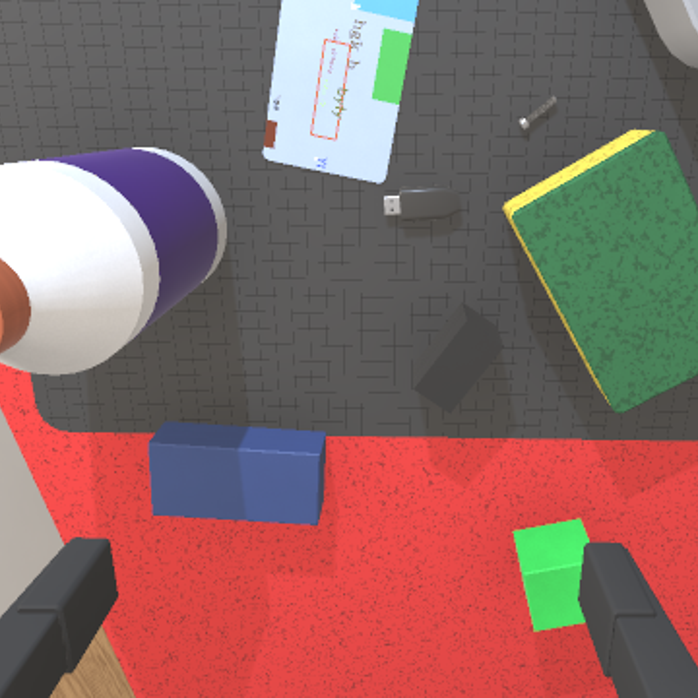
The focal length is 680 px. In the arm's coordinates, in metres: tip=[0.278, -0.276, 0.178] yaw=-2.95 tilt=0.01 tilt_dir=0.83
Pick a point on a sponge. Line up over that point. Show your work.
Sponge: pixel (631, 268)
Going straight down, the gripper lands at: (384, 320)
Error right in the image ≈ 0.102 m
Error up in the image ≈ 0.034 m
Image right, in the arm's axes = (cos(yaw), sin(yaw)) = (cos(-2.95), sin(-2.95)) = (-0.982, -0.190)
Image up, in the arm's axes = (-sin(yaw), cos(yaw)) = (0.190, -0.982)
Move = error right × image right + error up × image up = 0.102 × (-0.982, -0.190) + 0.034 × (0.190, -0.982) = (-0.094, -0.053) m
New position = tip + move = (0.278, -0.276) + (-0.094, -0.053) = (0.184, -0.329) m
Distance to move = √((-0.094)² + (-0.053)²) = 0.108 m
Lined up before moving (within 0.02 m)? 0.108 ≥ 0.02, so no
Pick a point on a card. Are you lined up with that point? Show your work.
Card: pixel (338, 84)
Going straight down, the gripper lands at: (384, 320)
Error right in the image ≈ -0.020 m
Error up in the image ≈ 0.104 m
Image right, in the arm's axes = (cos(yaw), sin(yaw)) = (cos(-2.95), sin(-2.95)) = (-0.982, -0.190)
Image up, in the arm's axes = (-sin(yaw), cos(yaw)) = (0.190, -0.982)
Move = error right × image right + error up × image up = -0.020 × (-0.982, -0.190) + 0.104 × (0.190, -0.982) = (0.039, -0.098) m
New position = tip + move = (0.278, -0.276) + (0.039, -0.098) = (0.317, -0.374) m
Distance to move = √(0.039² + (-0.098)²) = 0.105 m
Lined up (within 0.02 m)? 0.105 ≥ 0.02, so no
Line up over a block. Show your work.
Block: pixel (237, 474)
Going straight down, the gripper lands at: (384, 320)
Error right in the image ≈ -0.067 m
Error up in the image ≈ -0.069 m
Image right, in the arm's axes = (cos(yaw), sin(yaw)) = (cos(-2.95), sin(-2.95)) = (-0.982, -0.190)
Image up, in the arm's axes = (-sin(yaw), cos(yaw)) = (0.190, -0.982)
Move = error right × image right + error up × image up = -0.067 × (-0.982, -0.190) + (-0.069) × (0.190, -0.982) = (0.053, 0.080) m
New position = tip + move = (0.278, -0.276) + (0.053, 0.080) = (0.331, -0.196) m
Distance to move = √(0.053² + 0.080²) = 0.096 m
Lined up before moving (within 0.02 m)? 0.096 ≥ 0.02, so no
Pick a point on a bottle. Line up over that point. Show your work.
Bottle: pixel (55, 260)
Going straight down, the gripper lands at: (384, 320)
Error right in the image ≈ -0.087 m
Error up in the image ≈ 0.052 m
Image right, in the arm's axes = (cos(yaw), sin(yaw)) = (cos(-2.95), sin(-2.95)) = (-0.982, -0.190)
Image up, in the arm's axes = (-sin(yaw), cos(yaw)) = (0.190, -0.982)
Move = error right × image right + error up × image up = -0.087 × (-0.982, -0.190) + 0.052 × (0.190, -0.982) = (0.095, -0.035) m
New position = tip + move = (0.278, -0.276) + (0.095, -0.035) = (0.373, -0.311) m
Distance to move = √(0.095² + (-0.035)²) = 0.101 m
Lined up before moving (within 0.02 m)? 0.101 ≥ 0.02, so no
